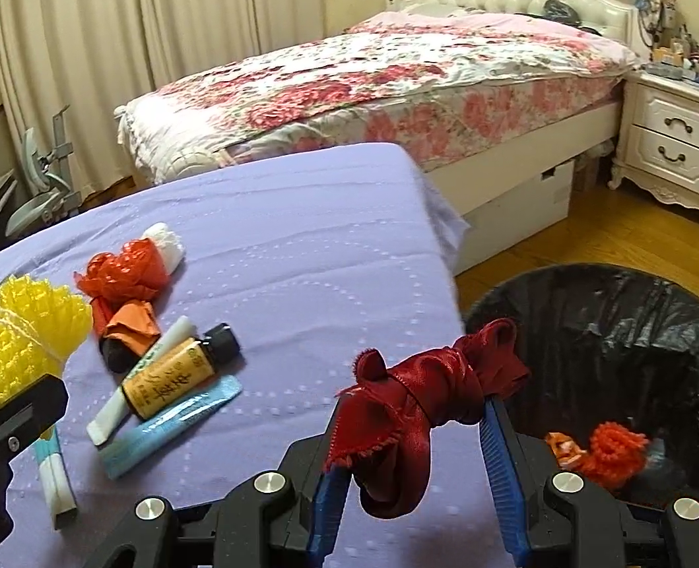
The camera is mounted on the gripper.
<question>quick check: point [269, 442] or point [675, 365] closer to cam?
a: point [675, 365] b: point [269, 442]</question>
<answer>b</answer>
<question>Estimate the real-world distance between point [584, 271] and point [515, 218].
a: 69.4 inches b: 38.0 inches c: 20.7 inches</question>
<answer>b</answer>
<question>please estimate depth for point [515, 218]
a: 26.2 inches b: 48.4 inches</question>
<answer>b</answer>
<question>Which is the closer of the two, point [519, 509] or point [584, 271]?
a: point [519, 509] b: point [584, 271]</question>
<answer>a</answer>
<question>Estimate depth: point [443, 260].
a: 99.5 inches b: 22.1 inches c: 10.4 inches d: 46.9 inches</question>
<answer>c</answer>
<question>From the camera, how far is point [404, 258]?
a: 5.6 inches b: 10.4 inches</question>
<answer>b</answer>
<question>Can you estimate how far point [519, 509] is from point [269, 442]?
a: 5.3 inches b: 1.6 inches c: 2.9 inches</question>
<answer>a</answer>
